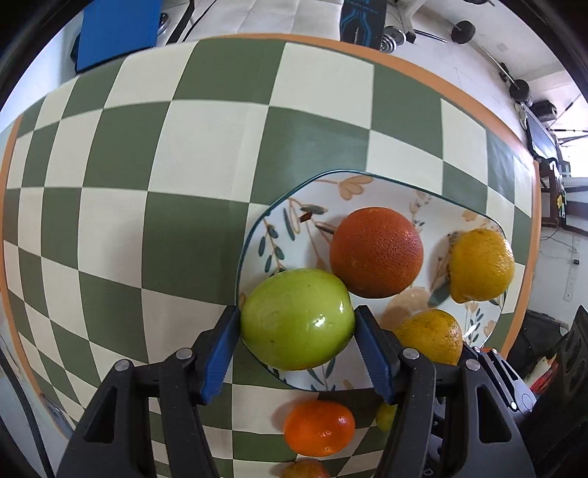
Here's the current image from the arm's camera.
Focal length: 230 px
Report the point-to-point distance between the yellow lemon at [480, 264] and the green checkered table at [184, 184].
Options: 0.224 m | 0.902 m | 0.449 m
0.224 m
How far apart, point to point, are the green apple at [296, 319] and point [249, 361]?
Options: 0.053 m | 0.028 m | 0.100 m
0.100 m
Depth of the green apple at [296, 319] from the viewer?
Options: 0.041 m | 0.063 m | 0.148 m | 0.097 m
0.097 m
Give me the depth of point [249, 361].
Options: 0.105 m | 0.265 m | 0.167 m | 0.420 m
0.167 m
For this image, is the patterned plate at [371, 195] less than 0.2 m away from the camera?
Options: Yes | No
Yes
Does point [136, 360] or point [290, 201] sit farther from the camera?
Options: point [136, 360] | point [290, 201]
point [136, 360]
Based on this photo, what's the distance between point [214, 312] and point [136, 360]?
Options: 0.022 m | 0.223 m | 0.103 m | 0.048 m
0.103 m
